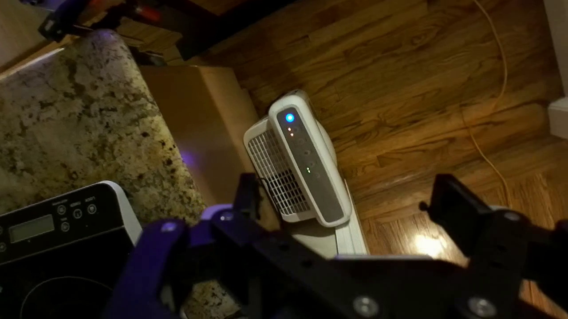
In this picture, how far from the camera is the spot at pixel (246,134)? About 104.6 cm
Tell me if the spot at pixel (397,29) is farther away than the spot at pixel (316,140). Yes
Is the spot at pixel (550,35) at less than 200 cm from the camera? Yes
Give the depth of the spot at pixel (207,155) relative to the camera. About 76.4 cm
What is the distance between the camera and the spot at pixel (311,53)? About 125.0 cm
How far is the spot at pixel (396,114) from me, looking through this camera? About 129.3 cm
